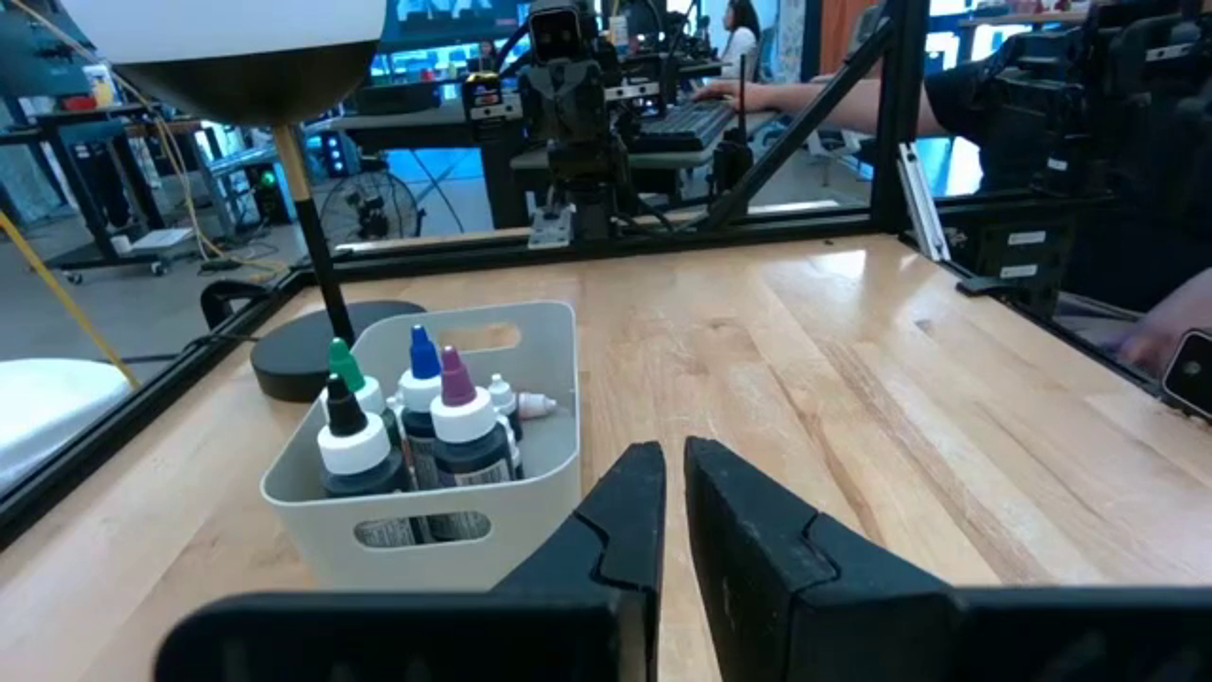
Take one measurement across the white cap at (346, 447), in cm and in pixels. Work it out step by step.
Real size ≈ 2.6 cm
Endpoints: (323, 455), (386, 436)
Size in the image = sqrt((386 - 323)^2 + (455 - 436)^2) = 66 px
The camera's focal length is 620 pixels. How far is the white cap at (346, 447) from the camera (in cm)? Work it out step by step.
Distance from the camera = focal length * real size / size in the image = 620 * 2.6 / 66 = 24.4 cm
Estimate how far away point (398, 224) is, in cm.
333.2
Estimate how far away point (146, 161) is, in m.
3.880
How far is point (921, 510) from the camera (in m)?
0.329
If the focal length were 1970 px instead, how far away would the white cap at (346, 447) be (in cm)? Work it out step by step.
Distance from the camera = focal length * real size / size in the image = 1970 * 2.6 / 66 = 77.6 cm
